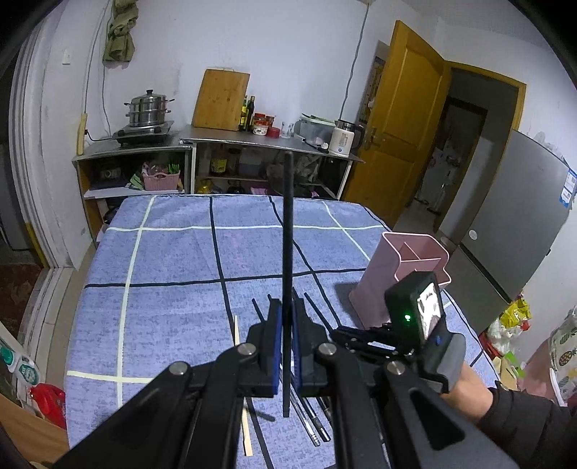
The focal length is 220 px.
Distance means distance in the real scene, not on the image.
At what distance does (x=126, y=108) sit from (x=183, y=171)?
0.764 metres

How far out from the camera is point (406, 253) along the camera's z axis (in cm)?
34.1

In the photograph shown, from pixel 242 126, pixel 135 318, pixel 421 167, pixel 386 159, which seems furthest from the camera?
pixel 421 167

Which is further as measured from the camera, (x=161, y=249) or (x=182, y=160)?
(x=182, y=160)

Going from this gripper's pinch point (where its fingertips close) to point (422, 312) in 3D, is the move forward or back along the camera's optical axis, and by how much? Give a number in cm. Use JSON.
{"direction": "forward", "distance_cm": 3.6}

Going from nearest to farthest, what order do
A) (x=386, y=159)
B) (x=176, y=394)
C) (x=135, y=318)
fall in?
(x=176, y=394), (x=135, y=318), (x=386, y=159)

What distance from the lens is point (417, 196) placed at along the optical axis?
3212 millimetres

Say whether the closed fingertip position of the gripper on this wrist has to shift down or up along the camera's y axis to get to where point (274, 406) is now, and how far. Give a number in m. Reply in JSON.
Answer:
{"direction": "down", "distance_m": 0.154}

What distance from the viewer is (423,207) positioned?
10.826 feet

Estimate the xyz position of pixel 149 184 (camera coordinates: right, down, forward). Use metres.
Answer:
(-0.753, -0.348, 1.030)

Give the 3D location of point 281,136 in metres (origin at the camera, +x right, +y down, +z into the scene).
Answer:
(-0.028, -0.808, 1.468)

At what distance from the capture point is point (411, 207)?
10.378 ft

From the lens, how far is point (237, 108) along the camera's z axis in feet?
4.132

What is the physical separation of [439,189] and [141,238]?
4.407 meters

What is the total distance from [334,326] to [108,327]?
0.344 metres

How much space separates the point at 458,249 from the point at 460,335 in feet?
3.828

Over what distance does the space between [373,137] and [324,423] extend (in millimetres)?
1683

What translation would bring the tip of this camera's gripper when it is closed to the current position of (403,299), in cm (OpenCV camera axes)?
(10.2, 1.0, 3.8)

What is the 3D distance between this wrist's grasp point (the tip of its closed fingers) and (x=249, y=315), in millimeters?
201

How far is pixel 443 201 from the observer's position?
3238mm

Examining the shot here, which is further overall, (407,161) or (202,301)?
(407,161)

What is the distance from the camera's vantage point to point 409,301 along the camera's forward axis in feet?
0.541

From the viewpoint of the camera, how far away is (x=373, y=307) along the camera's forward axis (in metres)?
0.325

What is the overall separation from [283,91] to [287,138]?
1.268 feet

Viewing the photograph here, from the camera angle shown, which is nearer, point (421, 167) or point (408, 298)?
point (408, 298)

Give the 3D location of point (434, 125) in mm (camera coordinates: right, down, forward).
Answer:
(1360, -1115, 1460)

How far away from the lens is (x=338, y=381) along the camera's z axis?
6.1cm
